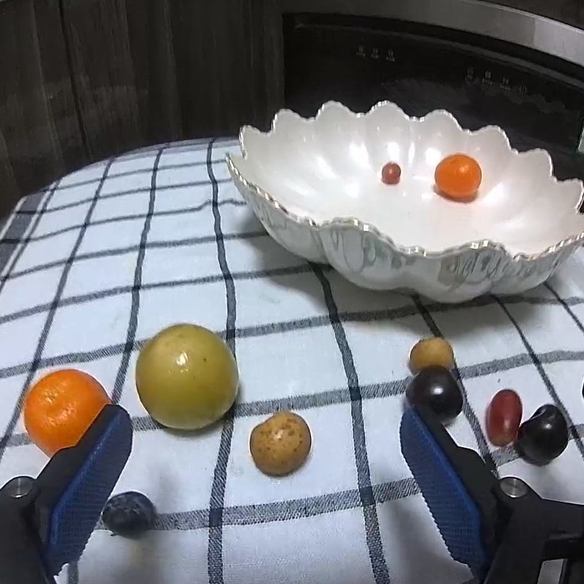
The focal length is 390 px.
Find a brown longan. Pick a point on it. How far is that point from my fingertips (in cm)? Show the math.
Where the fingertips would meet: at (263, 404), depth ≈ 13.1 cm
Brown longan: at (280, 443), depth ≈ 14.6 cm
Ahead = object depth - fingertip depth = 14.6 - 13.1 = 1.5 cm
Right of the fingertips ≈ 0.7 cm
Down from the fingertips ≈ 2.0 cm
Total distance = √(ahead² + right² + down²) = √(1.5² + 0.7² + 2.0²) = 2.6 cm
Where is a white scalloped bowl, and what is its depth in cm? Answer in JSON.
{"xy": [395, 254], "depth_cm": 17.7}
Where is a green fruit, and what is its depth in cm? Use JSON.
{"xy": [186, 376], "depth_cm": 15.6}
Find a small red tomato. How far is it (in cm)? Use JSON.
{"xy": [390, 172], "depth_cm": 34.2}
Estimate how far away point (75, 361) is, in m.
0.206
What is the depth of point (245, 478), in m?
0.155
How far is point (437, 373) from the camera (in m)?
0.165
